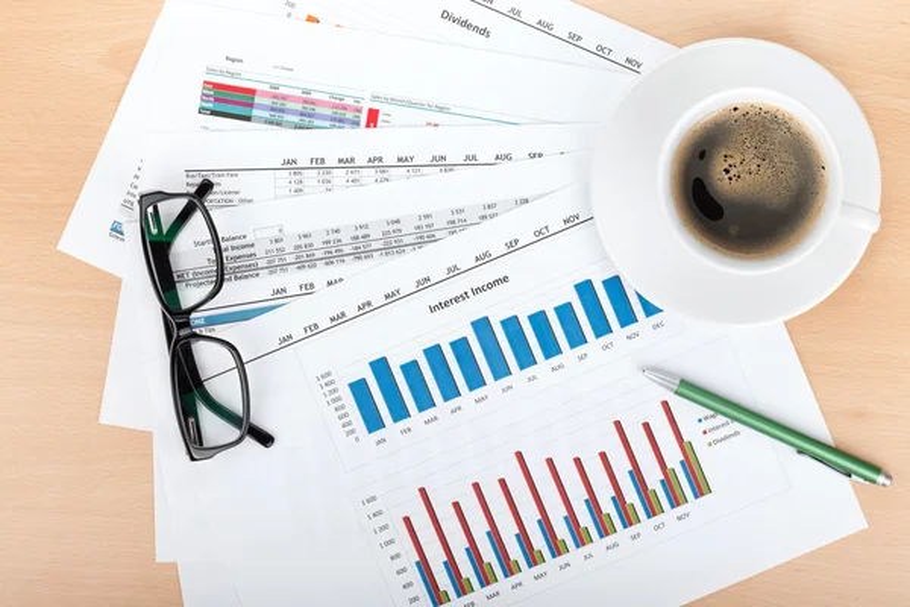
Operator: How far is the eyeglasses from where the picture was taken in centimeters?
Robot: 68 centimeters.
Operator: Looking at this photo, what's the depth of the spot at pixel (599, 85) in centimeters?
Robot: 67 centimeters.
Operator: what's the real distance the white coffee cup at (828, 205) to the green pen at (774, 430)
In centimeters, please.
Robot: 13 centimeters.
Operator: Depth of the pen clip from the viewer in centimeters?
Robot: 67 centimeters.
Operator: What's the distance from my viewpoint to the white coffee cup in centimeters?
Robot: 62 centimeters.
